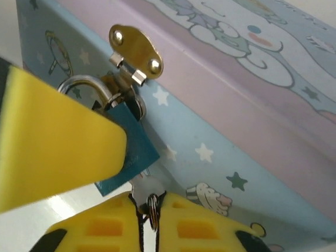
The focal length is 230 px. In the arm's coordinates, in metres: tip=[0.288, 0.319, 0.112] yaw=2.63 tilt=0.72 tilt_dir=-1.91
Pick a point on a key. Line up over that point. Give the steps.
Key: pixel (148, 191)
Going straight down, the gripper lands at: (166, 191)
Gap right in the image: about 0.000 m
Gap up in the image: about 0.006 m
Image right, in the arm's axes = (cos(yaw), sin(yaw)) = (cos(2.63), sin(2.63)) = (-0.872, 0.490)
Image up, in the arm's axes = (-sin(yaw), cos(yaw)) = (-0.490, -0.872)
Move = gap right * image right + gap up * image up = 0.000 * (-0.872, 0.490) + 0.006 * (-0.490, -0.872) = (-0.003, -0.005) m
Goal = tip + move = (0.288, 0.319) + (-0.003, -0.005) = (0.285, 0.314) m
Distance to move = sqrt((-0.003)^2 + (-0.005)^2) = 0.006 m
Already lined up (within 0.02 m)? 0.006 < 0.02, so yes
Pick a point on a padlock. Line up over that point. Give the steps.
Padlock: pixel (131, 148)
Going straight down, the gripper lands at: (166, 191)
Gap right in the image: about -0.005 m
Gap up in the image: about 0.021 m
Image right, in the arm's axes = (cos(yaw), sin(yaw)) = (cos(2.63), sin(2.63)) = (-0.872, 0.490)
Image up, in the arm's axes = (-sin(yaw), cos(yaw)) = (-0.490, -0.872)
Move = gap right * image right + gap up * image up = -0.005 * (-0.872, 0.490) + 0.021 * (-0.490, -0.872) = (-0.006, -0.021) m
Goal = tip + move = (0.288, 0.319) + (-0.006, -0.021) = (0.282, 0.298) m
Distance to move = sqrt((-0.006)^2 + (-0.021)^2) = 0.022 m
Already lined up (within 0.02 m)? 0.022 >= 0.02, so no
